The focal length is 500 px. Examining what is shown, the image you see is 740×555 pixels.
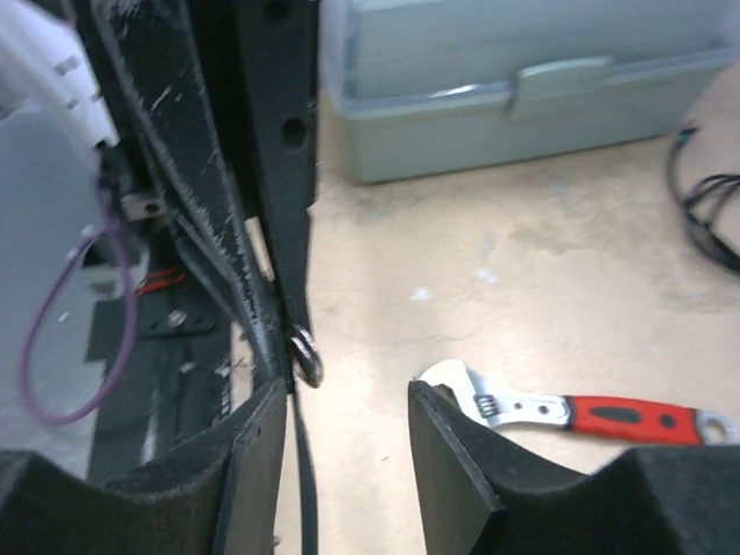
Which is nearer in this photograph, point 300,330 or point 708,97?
point 300,330

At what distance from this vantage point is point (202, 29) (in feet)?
0.451

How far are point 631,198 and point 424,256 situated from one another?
24.7 cm

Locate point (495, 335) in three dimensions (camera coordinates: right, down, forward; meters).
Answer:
(0.114, 0.053, 0.462)

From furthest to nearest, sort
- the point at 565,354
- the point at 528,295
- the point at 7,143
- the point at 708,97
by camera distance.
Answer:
the point at 708,97, the point at 7,143, the point at 528,295, the point at 565,354

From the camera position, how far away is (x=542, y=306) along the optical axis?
18.89 inches

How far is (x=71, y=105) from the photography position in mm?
367

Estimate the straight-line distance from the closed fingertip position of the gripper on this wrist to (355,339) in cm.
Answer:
31.2

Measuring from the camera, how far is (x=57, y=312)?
464 mm

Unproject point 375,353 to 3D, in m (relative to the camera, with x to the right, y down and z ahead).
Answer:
(0.004, 0.068, 0.451)

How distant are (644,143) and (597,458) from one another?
0.398m

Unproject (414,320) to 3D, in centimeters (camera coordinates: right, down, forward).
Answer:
(4.1, 4.0, 47.0)

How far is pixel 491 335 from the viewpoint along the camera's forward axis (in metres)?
0.462

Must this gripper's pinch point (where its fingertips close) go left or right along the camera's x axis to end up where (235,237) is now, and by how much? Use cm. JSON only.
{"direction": "left", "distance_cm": 3.4}

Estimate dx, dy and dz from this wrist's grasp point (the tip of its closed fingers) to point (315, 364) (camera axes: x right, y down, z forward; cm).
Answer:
(-1.1, 0.0, 1.5)

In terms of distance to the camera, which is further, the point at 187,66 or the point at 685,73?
the point at 685,73

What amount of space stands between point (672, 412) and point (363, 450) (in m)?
0.251

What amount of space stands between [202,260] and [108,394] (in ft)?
0.986

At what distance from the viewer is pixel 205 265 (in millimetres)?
187

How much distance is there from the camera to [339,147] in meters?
0.602

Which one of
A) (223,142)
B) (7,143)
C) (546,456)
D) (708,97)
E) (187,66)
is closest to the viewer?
(187,66)

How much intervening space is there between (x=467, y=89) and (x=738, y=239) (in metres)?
0.325

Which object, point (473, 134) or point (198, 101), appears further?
point (473, 134)

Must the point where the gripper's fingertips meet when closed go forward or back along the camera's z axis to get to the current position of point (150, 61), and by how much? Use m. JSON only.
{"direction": "back", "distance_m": 0.019}

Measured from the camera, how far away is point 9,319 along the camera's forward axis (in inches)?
18.08

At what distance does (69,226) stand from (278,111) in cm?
47.9

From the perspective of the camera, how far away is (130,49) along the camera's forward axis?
0.411 ft
